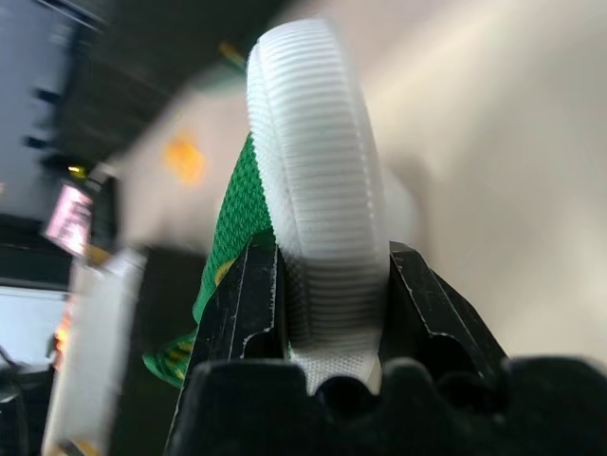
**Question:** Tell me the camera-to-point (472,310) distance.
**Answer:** Approx. 6.6 cm.

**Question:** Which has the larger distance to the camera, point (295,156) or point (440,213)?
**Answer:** Point (440,213).

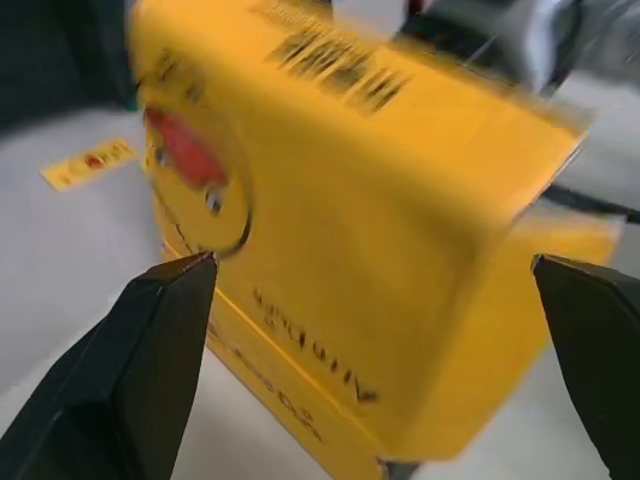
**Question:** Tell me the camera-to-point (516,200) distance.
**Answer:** Approx. 10.4 cm.

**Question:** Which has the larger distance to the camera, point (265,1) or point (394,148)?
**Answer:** Point (265,1).

